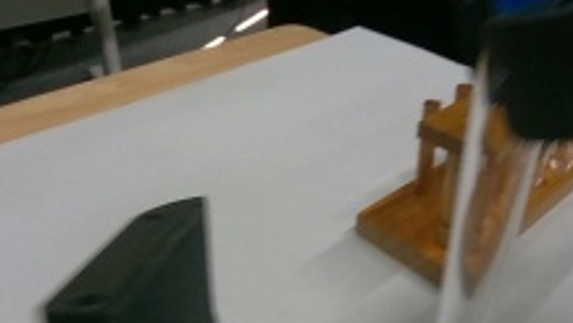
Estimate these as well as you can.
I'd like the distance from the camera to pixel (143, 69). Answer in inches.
22.3
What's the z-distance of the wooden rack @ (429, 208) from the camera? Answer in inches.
12.5
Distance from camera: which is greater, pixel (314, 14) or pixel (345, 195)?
pixel (314, 14)
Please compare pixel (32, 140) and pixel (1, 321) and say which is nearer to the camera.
pixel (1, 321)
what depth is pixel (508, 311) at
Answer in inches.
10.6
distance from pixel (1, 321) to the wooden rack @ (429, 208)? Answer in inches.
8.7
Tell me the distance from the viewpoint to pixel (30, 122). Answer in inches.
18.8
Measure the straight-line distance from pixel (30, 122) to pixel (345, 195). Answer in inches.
10.6
